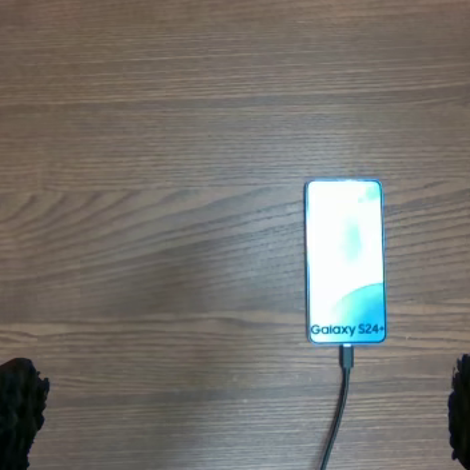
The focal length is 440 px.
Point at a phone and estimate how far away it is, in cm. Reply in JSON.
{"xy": [345, 207], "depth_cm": 41.9}
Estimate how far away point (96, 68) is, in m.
0.432
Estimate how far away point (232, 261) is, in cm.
42.0
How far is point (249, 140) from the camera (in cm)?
43.1
